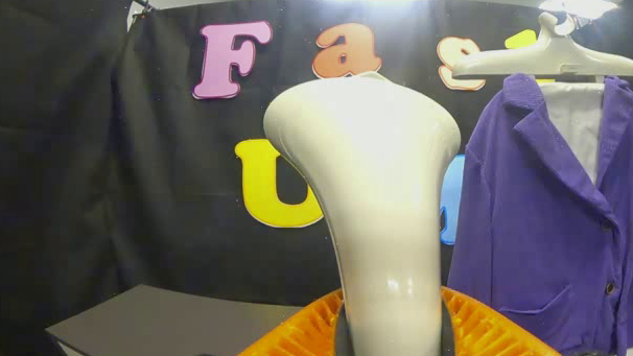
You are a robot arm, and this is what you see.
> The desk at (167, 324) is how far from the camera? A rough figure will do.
46 centimeters
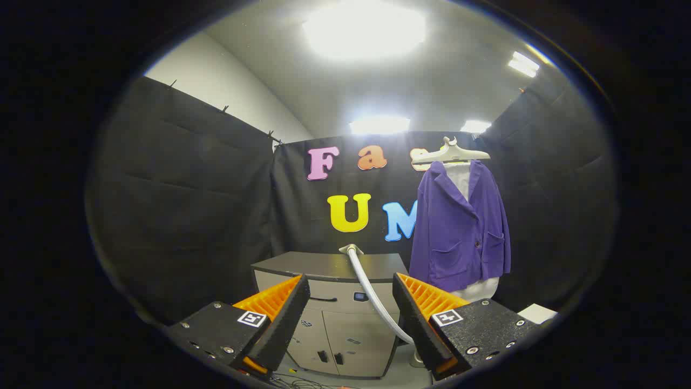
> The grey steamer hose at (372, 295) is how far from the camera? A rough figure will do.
39 centimeters
